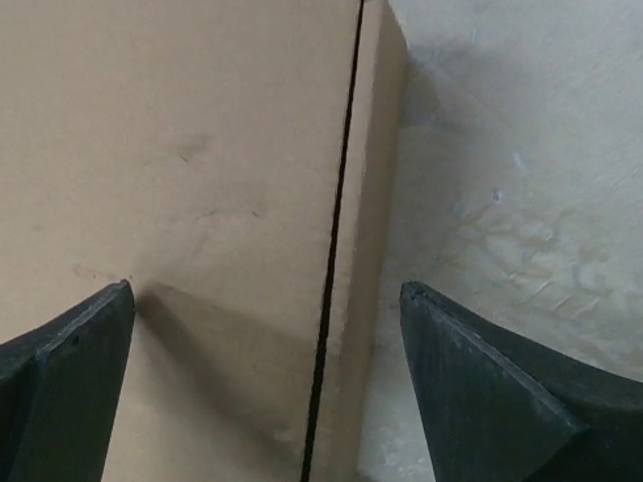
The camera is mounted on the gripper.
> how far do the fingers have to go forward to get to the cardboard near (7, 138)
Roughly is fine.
0.05 metres.
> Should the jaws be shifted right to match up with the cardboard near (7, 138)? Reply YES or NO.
NO.
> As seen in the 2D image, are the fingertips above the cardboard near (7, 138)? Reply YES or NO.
NO.
